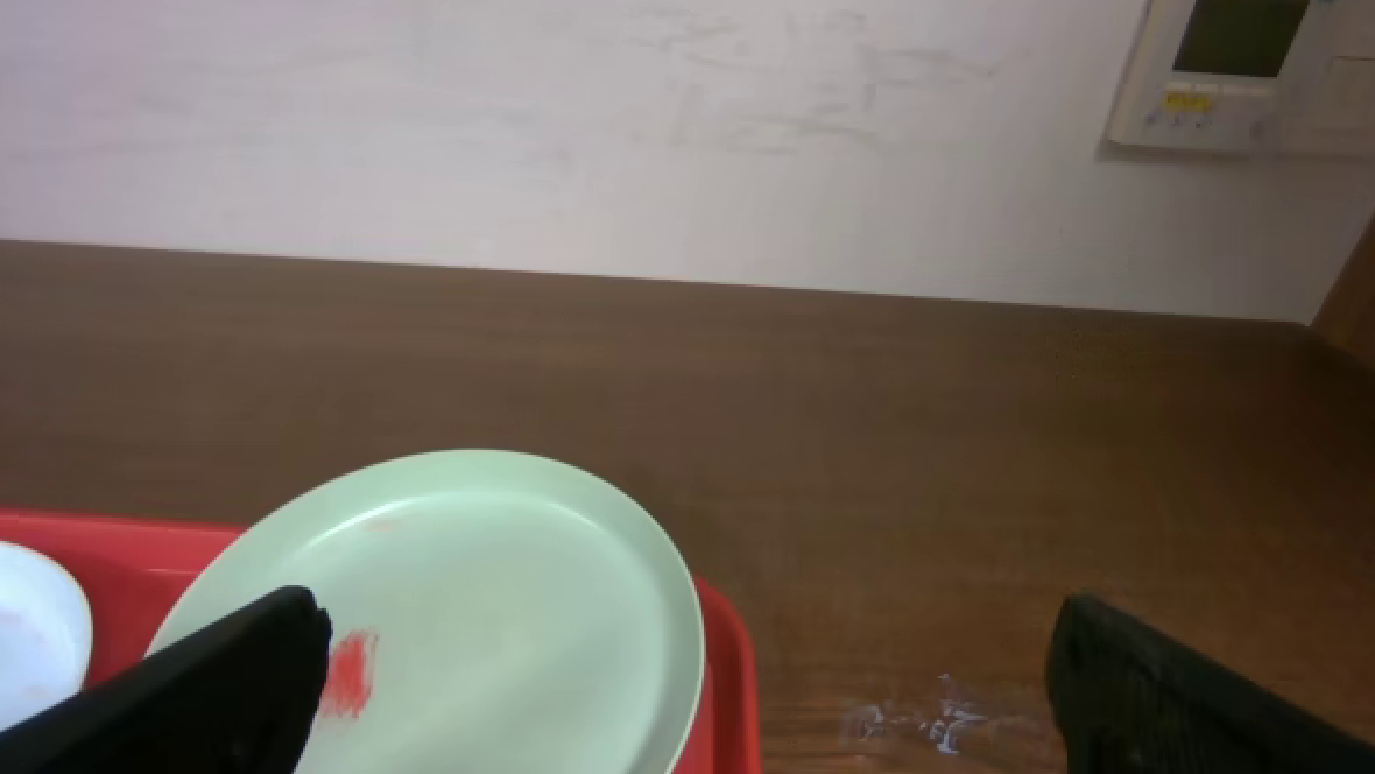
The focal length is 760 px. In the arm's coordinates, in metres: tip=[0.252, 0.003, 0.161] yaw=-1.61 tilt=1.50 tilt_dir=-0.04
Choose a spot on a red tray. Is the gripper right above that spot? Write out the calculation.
Red tray: at (134, 560)
Where the gripper would land: below the image
Gap right in the image ≈ -0.222 m
Gap up in the image ≈ 0.167 m
Image right, in the arm's axes = (cos(yaw), sin(yaw)) = (cos(-1.61), sin(-1.61)) = (-0.039, -0.999)
Image up, in the arm's axes = (-sin(yaw), cos(yaw)) = (0.999, -0.039)
Move = gap right × image right + gap up × image up = -0.222 × (-0.039, -0.999) + 0.167 × (0.999, -0.039) = (0.175, 0.215) m
Target = tip + move = (0.252, 0.003) + (0.175, 0.215) = (0.427, 0.218) m
Length of the move = √(0.175² + 0.215²) = 0.277 m
Lined up (within 0.02 m)? 0.277 ≥ 0.02, so no
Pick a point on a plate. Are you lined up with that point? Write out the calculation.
Plate: at (495, 574)
Where the gripper would land: below the image
Gap right in the image ≈ -0.067 m
Gap up in the image ≈ 0.159 m
Image right, in the arm's axes = (cos(yaw), sin(yaw)) = (cos(-1.61), sin(-1.61)) = (-0.039, -0.999)
Image up, in the arm's axes = (-sin(yaw), cos(yaw)) = (0.999, -0.039)
Move = gap right × image right + gap up × image up = -0.067 × (-0.039, -0.999) + 0.159 × (0.999, -0.039) = (0.161, 0.061) m
Target = tip + move = (0.252, 0.003) + (0.161, 0.061) = (0.413, 0.064) m
Length of the move = √(0.161² + 0.061²) = 0.172 m
Lined up (within 0.02 m)? 0.172 ≥ 0.02, so no
